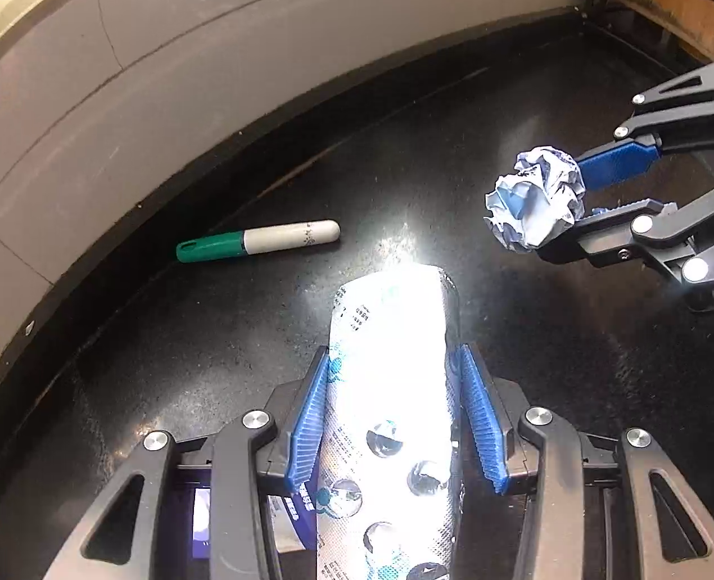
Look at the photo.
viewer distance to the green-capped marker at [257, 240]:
187 millimeters.
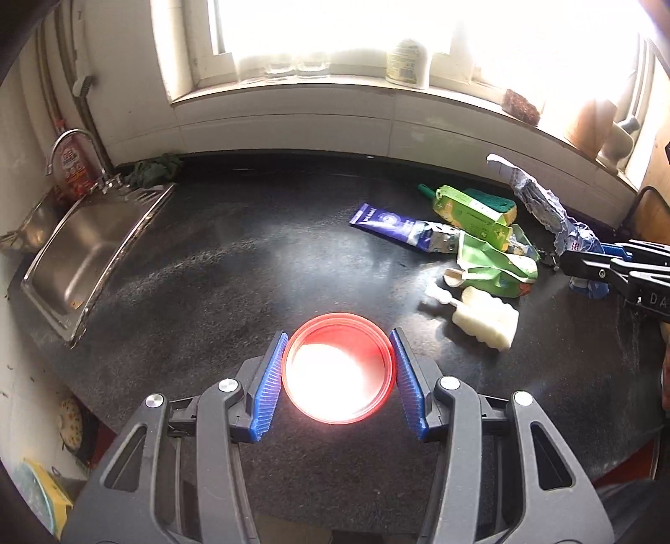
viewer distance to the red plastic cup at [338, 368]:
114 millimeters.
